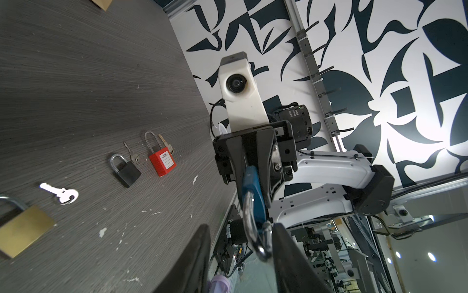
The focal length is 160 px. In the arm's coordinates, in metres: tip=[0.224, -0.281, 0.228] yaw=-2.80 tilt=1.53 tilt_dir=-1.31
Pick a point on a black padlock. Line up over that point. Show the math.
Black padlock: pixel (129, 174)
Spot straight below the gripper: (238, 234)
Gap right in the picture ≈ -0.002 m
Gap up in the picture ≈ 0.145 m
Picture right, in the arm's axes = (cos(yaw), sin(yaw)) = (cos(-2.80), sin(-2.80)) = (-0.942, -0.335)
Picture up, in the arm's axes = (-sin(yaw), cos(yaw)) = (0.335, -0.942)
Move = gap right * picture right + gap up * picture up = -0.002 * (-0.942, -0.335) + 0.145 * (0.335, -0.942) = (0.050, -0.136) m
Target = tip + move = (0.224, -0.281) + (0.050, -0.136) = (0.274, -0.417) m
Length of the move = sqrt(0.050^2 + (-0.136)^2) = 0.145 m
Lined up before the move (within 0.02 m)? 0.145 >= 0.02, so no
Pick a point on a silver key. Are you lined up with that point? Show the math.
Silver key: pixel (137, 158)
Spot straight below the gripper: (238, 234)
Gap right in the picture ≈ -0.005 m
Gap up in the picture ≈ 0.188 m
Picture right, in the arm's axes = (cos(yaw), sin(yaw)) = (cos(-2.80), sin(-2.80)) = (-0.942, -0.335)
Picture up, in the arm's axes = (-sin(yaw), cos(yaw)) = (0.335, -0.942)
Move = gap right * picture right + gap up * picture up = -0.005 * (-0.942, -0.335) + 0.188 * (0.335, -0.942) = (0.068, -0.175) m
Target = tip + move = (0.224, -0.281) + (0.068, -0.175) = (0.292, -0.456) m
Length of the move = sqrt(0.068^2 + (-0.175)^2) = 0.188 m
Lined up (within 0.02 m)? 0.188 >= 0.02, so no
